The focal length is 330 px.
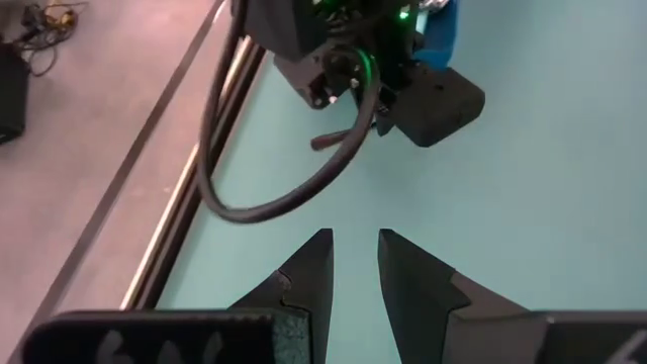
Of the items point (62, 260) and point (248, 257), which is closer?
point (248, 257)

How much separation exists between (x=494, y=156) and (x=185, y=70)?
1797mm

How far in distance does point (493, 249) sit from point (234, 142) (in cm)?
30.5

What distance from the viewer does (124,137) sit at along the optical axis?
1651 millimetres

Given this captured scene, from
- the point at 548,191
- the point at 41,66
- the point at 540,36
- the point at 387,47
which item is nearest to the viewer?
the point at 387,47

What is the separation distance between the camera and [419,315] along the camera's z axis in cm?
6.9

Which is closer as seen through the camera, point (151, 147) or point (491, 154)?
point (491, 154)

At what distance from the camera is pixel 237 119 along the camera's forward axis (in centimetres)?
41.3

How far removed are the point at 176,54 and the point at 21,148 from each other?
3.244 ft

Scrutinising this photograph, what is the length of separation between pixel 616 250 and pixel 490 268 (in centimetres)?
10.2

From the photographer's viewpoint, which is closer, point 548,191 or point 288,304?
point 288,304

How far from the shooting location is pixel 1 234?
1.574 metres

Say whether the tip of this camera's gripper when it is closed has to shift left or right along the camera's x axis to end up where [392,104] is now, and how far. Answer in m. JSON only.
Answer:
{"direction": "right", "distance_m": 0.036}

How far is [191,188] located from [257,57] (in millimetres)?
199

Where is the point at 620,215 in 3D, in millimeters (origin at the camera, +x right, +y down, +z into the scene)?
(257, 27, 283)

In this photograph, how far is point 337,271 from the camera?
12.35 inches

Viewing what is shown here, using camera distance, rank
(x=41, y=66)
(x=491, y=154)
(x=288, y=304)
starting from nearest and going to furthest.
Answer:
(x=288, y=304) → (x=491, y=154) → (x=41, y=66)

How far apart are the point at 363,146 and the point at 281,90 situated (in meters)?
0.137

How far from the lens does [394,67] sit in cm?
24.1

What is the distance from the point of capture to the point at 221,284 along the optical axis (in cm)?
33.2

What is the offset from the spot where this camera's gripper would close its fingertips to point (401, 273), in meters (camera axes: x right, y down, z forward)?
(0.008, 0.002, -0.032)

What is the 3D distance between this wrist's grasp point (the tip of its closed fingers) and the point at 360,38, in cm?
16.1

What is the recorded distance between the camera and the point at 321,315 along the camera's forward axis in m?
0.069

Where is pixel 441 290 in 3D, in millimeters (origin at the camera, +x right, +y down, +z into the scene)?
(23, 21, 65)

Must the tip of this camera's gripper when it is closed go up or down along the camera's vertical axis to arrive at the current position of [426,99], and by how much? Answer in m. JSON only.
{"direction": "up", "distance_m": 0.075}

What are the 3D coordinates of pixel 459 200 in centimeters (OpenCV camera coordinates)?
(12.9, 1.5, 31.6)

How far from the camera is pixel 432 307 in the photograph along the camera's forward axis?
0.205ft
